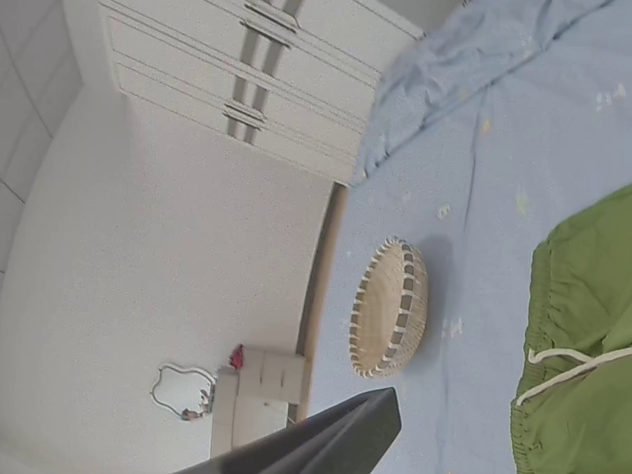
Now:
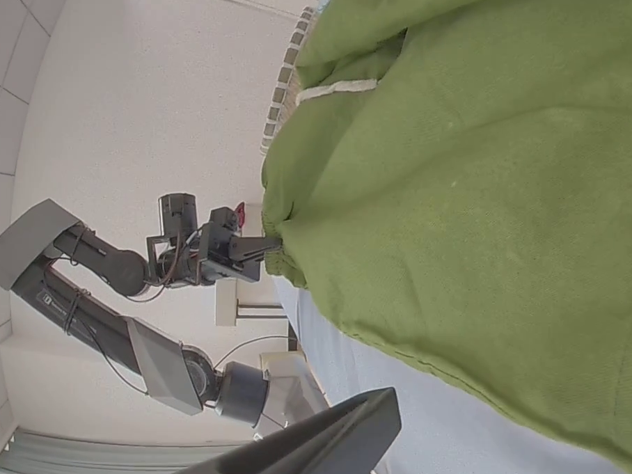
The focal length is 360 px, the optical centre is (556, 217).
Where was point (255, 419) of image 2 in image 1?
out of view
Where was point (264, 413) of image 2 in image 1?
out of view
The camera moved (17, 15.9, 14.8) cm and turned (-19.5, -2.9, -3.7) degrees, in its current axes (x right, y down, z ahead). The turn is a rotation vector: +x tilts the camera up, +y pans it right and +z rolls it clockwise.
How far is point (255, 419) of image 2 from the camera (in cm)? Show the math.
Same point in image 1: out of view, so can't triangulate
Depth by eye ≈ 36.0 cm
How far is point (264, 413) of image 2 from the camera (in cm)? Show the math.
Same point in image 1: out of view, so can't triangulate
Depth by eye ≈ 36.5 cm
